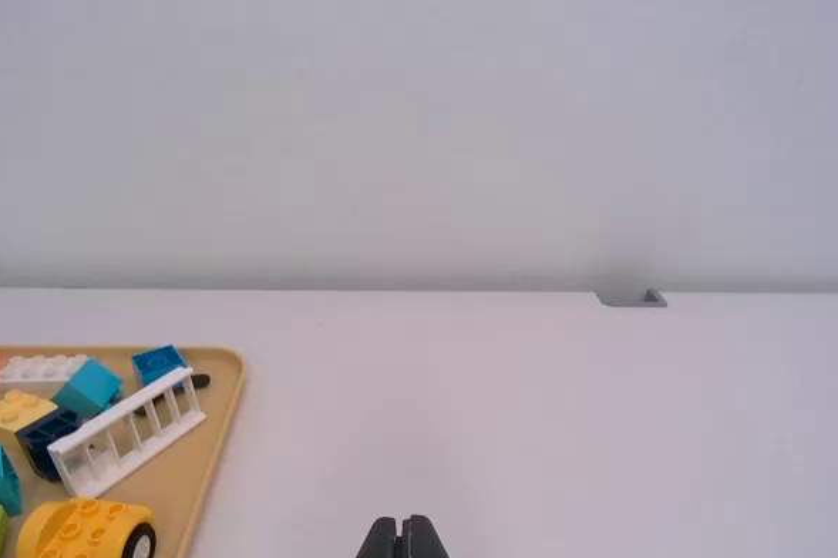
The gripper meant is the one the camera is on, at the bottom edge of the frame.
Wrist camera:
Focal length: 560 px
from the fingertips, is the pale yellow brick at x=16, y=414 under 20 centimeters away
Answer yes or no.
no
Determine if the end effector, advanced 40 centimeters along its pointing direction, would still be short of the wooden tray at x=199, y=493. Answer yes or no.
no
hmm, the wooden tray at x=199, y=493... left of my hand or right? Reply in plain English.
Pretty sure it's left.
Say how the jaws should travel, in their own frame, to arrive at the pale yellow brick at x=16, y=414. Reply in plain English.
It's 24.9 centimeters left, 12.6 centimeters down and 23.5 centimeters forward in the gripper's frame.
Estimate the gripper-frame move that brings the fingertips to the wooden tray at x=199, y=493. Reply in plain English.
In gripper coordinates, the offset from the fingertips to the wooden tray at x=199, y=493 is 11.6 centimeters left, 15.0 centimeters down and 18.7 centimeters forward.
